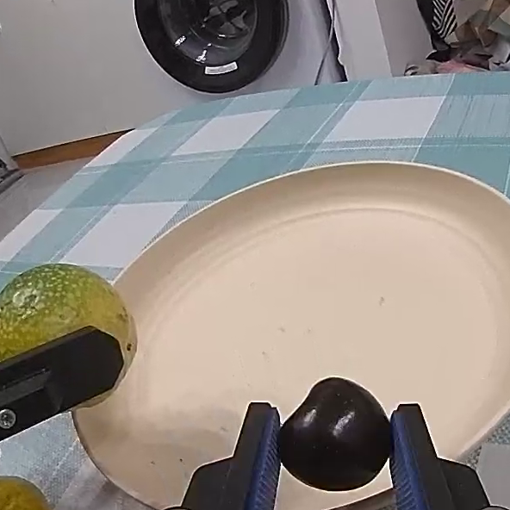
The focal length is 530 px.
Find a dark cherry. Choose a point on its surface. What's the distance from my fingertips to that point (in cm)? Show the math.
Where the fingertips would meet: pixel (335, 434), depth ~ 12.9 cm
Dark cherry: pixel (334, 446), depth ~ 11.3 cm
Forward = object depth - fingertip depth = 11.3 - 12.9 = -1.6 cm
Right of the fingertips ~ 0.0 cm
Down from the fingertips ~ -0.2 cm
Total distance = sqrt(forward**2 + right**2 + down**2) = sqrt((-1.6)**2 + 0.0**2 + (-0.2)**2) = 1.6 cm
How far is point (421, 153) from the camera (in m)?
0.33
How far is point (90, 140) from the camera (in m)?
2.02
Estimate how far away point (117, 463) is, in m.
0.17
